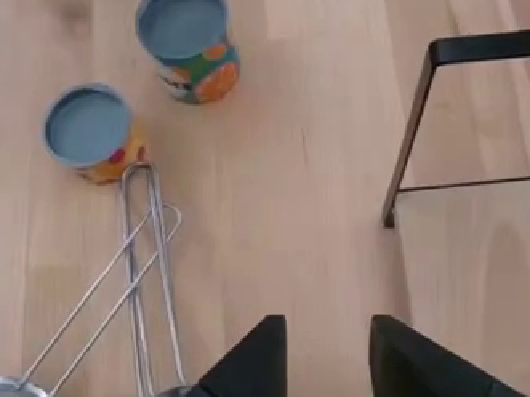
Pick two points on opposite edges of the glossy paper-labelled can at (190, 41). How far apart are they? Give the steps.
True size ≈ 5.5 cm
Edges: (147, 51), (227, 33)
Apparent size = sqrt((227 - 147)^2 + (51 - 33)^2) = 82 px
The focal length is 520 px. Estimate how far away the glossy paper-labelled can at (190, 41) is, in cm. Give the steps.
Distance from the camera = focal length * true size / apparent size = 520 * 5.5 / 82 = 34.9 cm
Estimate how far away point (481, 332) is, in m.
0.29
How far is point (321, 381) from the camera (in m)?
0.33
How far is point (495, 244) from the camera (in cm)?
30.4
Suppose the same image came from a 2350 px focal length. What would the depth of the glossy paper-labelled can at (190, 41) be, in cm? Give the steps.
Distance from the camera = focal length * true size / apparent size = 2350 * 5.5 / 82 = 157.6 cm
